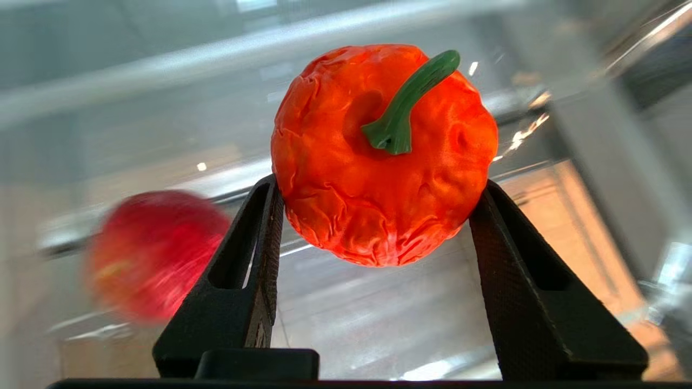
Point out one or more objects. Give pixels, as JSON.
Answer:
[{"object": "green stem", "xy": [398, 122]}]

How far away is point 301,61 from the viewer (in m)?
0.311

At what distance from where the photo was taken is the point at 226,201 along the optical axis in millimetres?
298
